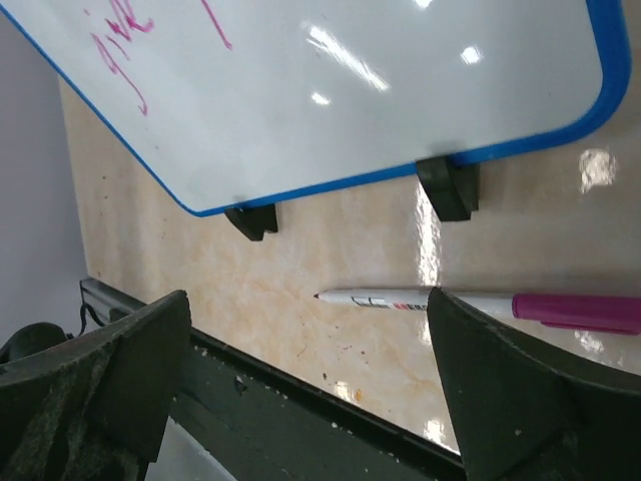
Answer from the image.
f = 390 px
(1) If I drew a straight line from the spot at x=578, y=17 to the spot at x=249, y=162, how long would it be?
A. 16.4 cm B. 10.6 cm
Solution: A
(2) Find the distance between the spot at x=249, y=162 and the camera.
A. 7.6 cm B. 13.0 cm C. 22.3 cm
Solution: C
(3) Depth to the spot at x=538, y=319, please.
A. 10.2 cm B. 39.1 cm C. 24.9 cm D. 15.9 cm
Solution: D
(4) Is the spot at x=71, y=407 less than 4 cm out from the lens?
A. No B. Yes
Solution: A
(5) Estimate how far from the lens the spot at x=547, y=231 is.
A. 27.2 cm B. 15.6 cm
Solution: B
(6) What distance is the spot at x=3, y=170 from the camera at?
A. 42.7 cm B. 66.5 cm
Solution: B
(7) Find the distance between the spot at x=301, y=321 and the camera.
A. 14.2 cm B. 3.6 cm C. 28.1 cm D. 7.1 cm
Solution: C
